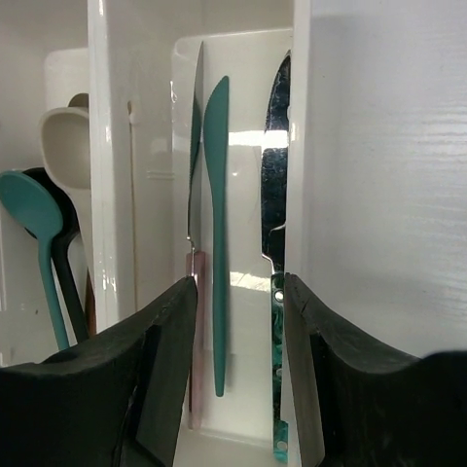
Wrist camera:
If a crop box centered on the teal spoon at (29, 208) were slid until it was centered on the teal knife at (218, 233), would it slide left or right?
right
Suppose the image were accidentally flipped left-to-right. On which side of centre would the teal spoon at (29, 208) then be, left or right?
right
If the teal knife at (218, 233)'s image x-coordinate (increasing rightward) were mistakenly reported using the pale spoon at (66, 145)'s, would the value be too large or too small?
too small
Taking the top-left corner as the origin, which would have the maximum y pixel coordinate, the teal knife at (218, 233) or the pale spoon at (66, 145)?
the teal knife
